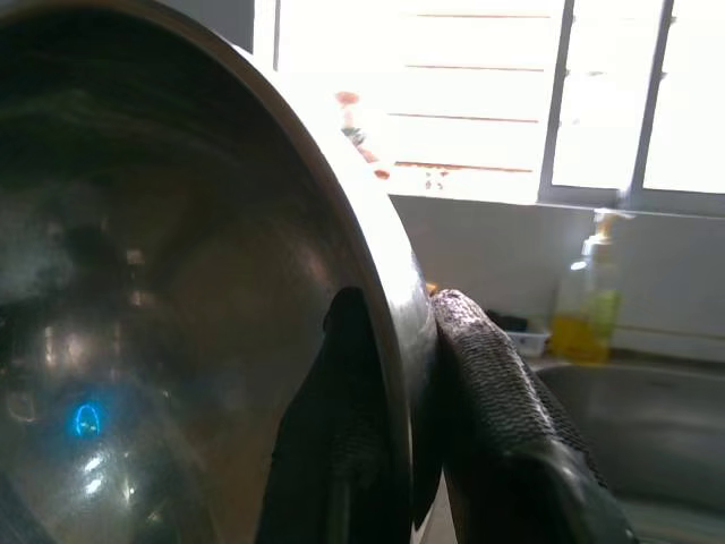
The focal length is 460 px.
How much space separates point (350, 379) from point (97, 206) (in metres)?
0.115

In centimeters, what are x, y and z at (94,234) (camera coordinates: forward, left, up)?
(14.3, 8.5, 1.0)

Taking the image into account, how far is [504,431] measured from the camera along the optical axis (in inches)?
2.31

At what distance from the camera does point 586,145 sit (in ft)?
2.283

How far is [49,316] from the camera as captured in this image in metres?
0.145

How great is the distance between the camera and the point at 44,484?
139 millimetres

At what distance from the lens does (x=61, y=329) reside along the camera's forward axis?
14.6cm

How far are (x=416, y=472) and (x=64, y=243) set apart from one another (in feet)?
0.439

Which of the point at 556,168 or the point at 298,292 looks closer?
the point at 298,292

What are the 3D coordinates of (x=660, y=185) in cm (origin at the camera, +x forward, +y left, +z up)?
(66.4, -43.1, 11.7)

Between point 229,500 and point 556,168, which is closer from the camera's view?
point 229,500

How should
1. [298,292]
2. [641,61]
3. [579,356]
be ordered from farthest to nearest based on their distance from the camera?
1. [641,61]
2. [579,356]
3. [298,292]

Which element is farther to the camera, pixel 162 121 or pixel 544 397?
pixel 162 121

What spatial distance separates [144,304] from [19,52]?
7.4 cm

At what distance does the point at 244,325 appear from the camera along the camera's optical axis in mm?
130

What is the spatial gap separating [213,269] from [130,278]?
1.28 inches

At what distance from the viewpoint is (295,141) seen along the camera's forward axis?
0.229 ft

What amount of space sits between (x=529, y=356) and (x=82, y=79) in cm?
54.7

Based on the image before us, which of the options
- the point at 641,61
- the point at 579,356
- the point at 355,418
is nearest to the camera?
the point at 355,418

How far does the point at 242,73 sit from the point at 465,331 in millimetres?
56

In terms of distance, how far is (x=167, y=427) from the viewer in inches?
5.51

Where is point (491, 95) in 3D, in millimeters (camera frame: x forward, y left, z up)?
(860, -238, 320)

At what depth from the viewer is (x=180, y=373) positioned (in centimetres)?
14.0
